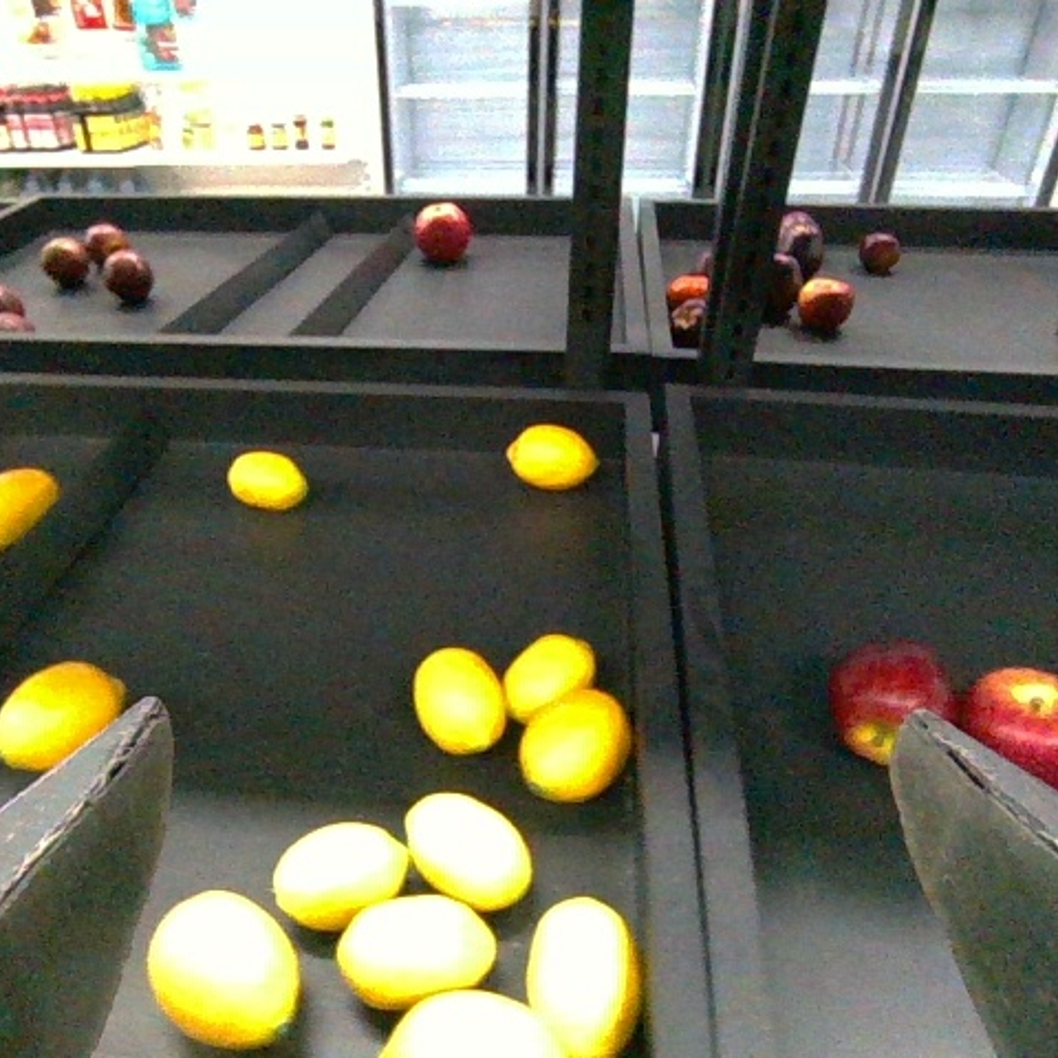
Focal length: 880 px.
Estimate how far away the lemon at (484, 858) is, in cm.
50.6
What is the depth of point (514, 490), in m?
0.901
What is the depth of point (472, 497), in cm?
89.1
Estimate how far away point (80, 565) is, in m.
0.818
